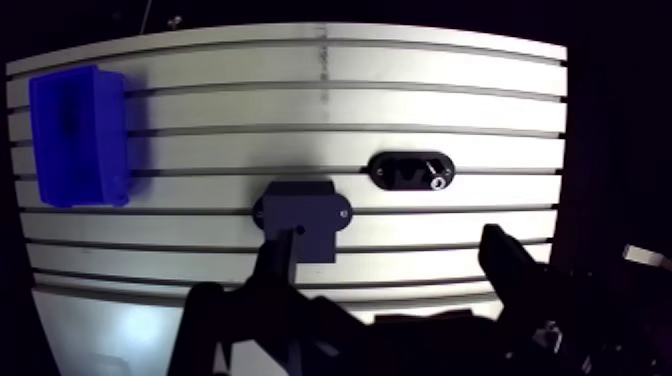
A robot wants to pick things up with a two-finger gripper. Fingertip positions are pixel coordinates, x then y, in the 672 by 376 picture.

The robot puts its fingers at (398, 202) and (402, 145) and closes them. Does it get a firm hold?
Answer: Yes

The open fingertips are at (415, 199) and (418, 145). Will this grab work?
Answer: Yes

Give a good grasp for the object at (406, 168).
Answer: [[412, 148], [412, 196]]

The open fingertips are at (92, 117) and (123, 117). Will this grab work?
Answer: Yes

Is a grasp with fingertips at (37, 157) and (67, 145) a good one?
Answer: Yes

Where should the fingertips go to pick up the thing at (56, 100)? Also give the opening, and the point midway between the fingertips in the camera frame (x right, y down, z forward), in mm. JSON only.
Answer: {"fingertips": [[79, 51], [84, 96]], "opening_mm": 56, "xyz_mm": [-282, -139, 372]}

